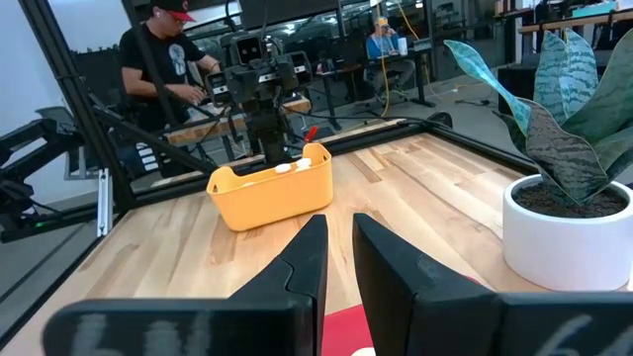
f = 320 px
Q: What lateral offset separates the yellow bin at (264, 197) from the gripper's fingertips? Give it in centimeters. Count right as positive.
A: -8.8
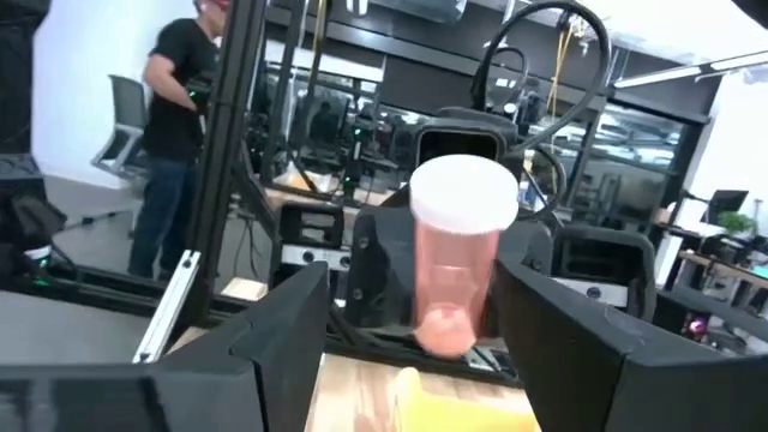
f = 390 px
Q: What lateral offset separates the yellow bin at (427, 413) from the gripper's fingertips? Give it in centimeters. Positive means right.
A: 3.2
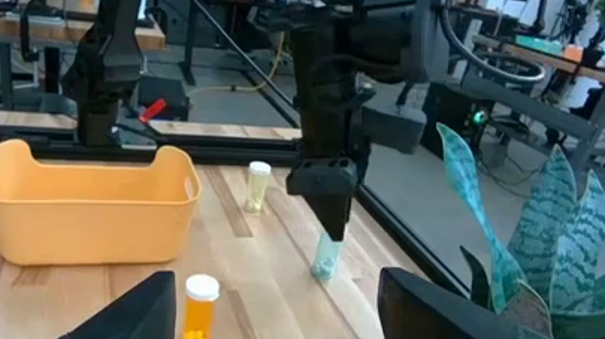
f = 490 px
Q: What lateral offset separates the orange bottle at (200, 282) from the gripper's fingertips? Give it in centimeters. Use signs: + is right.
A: -4.4
